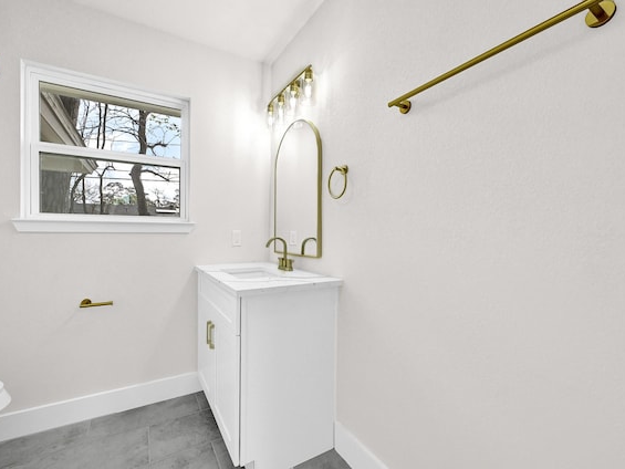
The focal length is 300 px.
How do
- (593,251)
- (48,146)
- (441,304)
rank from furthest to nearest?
(48,146) > (441,304) > (593,251)

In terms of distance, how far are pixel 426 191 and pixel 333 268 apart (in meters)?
0.67

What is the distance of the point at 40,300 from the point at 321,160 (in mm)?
1738

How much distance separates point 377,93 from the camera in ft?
4.38

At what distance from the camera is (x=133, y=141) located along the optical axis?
76.0 inches

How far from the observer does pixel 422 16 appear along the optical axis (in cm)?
113

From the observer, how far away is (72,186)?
174 cm

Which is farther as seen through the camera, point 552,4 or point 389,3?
point 389,3

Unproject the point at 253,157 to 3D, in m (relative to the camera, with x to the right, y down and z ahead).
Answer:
(-0.44, -0.58, 2.24)

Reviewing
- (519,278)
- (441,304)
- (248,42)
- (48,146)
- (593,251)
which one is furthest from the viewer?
(248,42)

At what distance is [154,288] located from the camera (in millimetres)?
1924

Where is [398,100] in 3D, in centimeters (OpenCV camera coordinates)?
(32, -51, 115)

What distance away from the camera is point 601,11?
0.70m

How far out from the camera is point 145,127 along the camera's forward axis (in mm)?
1976

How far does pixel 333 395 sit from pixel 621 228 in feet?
4.37

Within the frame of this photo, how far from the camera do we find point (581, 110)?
747 millimetres

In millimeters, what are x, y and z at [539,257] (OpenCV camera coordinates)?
(605, 60, 824)

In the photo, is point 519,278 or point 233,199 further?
point 233,199

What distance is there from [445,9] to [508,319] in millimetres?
1036

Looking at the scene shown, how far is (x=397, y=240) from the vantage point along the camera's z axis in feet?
4.06

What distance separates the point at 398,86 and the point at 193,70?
4.89ft

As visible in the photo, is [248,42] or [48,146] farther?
[248,42]

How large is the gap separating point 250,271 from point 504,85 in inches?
64.8
